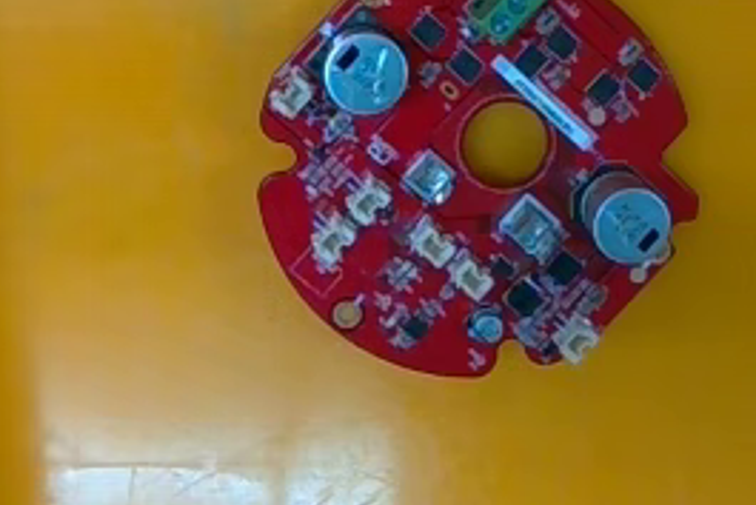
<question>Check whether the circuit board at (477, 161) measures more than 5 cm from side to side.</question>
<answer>yes</answer>
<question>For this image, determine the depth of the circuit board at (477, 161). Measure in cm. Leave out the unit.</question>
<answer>24.4</answer>
